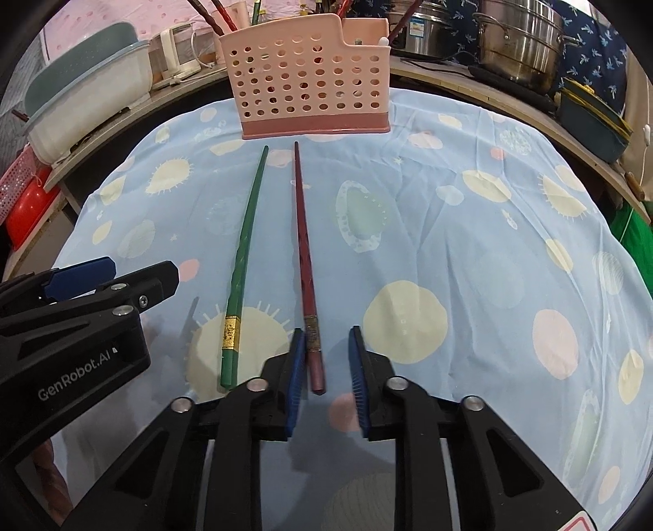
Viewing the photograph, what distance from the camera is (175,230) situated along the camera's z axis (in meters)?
0.184

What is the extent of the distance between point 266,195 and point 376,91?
0.170m

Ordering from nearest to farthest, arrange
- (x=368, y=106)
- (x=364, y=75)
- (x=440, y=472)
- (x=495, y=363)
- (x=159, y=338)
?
(x=440, y=472)
(x=495, y=363)
(x=159, y=338)
(x=364, y=75)
(x=368, y=106)

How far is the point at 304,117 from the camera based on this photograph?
24.7cm

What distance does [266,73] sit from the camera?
0.204m

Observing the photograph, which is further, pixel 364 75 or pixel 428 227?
pixel 364 75

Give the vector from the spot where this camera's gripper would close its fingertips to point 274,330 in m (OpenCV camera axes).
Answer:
(-0.030, -0.007, 0.002)

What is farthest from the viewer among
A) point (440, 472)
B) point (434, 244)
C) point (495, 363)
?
point (434, 244)

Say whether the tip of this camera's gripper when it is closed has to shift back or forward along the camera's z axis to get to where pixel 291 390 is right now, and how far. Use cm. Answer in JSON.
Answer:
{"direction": "back", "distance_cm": 5.2}

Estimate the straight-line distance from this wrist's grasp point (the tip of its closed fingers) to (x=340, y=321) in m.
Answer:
0.014

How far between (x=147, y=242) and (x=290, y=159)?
0.507 feet

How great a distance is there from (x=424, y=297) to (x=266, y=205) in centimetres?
13.4

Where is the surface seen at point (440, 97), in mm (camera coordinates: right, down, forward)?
(170, -270, 286)

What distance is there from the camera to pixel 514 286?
132mm

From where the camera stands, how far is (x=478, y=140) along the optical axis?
23.2 cm

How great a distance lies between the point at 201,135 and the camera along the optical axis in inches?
12.10

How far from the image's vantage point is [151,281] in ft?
0.314

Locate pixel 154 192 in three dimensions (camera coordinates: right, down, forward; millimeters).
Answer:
(-194, -92, 223)

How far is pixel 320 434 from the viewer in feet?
0.326

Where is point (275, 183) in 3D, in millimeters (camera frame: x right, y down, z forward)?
(-46, -79, 205)

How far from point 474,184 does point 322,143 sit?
0.514ft

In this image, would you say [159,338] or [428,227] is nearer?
[159,338]

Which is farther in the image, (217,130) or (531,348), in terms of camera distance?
(217,130)

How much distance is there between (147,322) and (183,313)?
32 mm

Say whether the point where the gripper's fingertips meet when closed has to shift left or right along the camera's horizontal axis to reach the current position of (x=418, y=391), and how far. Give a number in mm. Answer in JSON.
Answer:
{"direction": "right", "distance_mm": 28}

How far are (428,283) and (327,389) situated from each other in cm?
8.2

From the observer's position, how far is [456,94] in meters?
0.409
